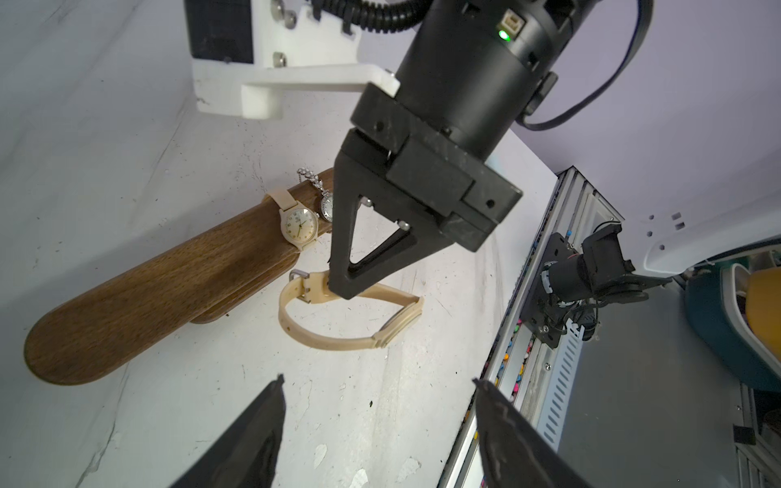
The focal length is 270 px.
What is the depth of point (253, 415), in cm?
7.6
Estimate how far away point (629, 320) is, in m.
0.518
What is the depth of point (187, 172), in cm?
30.7
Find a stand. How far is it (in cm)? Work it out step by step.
Location: (148, 288)
Edges: (141, 264), (175, 329)
Span in the image = sqrt((175 - 141)^2 + (329 - 264)^2) = 73 px
Real span: about 4.8 cm
Distance = focal length * real span / span in the image = 270 * 4.8 / 73 = 17.8 cm
